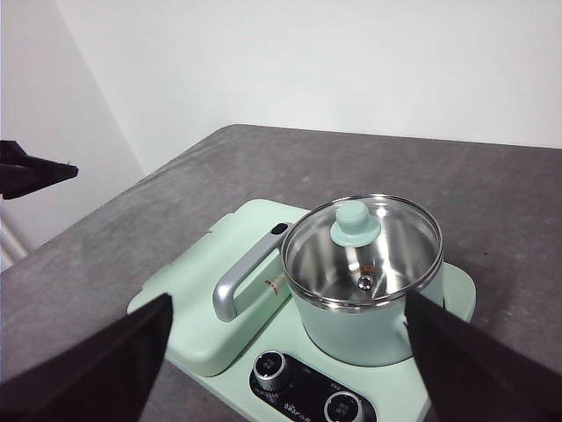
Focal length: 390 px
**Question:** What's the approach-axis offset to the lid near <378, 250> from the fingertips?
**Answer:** 0.265 meters.

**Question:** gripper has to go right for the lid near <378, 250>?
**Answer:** Yes.

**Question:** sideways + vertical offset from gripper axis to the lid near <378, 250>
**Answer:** 0.093 meters to the right; 0.117 meters down.

